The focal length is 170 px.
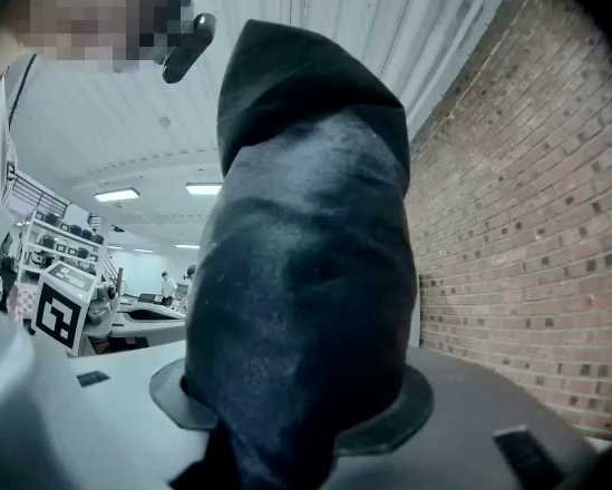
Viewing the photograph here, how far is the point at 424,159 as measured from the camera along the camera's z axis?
1101 millimetres

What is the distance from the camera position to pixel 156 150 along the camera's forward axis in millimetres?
1521

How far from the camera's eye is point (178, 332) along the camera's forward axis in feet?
0.506

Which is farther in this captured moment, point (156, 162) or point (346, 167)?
point (156, 162)

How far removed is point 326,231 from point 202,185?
231.5cm

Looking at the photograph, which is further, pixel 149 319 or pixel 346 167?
pixel 149 319

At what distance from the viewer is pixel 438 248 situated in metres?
0.992

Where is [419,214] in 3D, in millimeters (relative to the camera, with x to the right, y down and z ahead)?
(887, -238, 1186)

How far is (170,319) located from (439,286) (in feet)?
4.360

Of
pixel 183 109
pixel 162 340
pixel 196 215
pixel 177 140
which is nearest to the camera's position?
pixel 162 340

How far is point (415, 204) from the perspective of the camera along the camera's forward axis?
4.049 feet

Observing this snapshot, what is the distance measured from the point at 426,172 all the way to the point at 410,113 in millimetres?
448

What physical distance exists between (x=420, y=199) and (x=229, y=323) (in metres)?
1.503

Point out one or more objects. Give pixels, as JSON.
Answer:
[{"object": "umbrella", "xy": [303, 299]}]

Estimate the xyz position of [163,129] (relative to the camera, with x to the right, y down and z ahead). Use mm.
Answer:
(-1564, -1326, 1276)

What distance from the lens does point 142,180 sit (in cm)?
191.4

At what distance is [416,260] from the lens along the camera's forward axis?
3.960 ft

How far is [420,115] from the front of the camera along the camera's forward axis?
1.002 metres
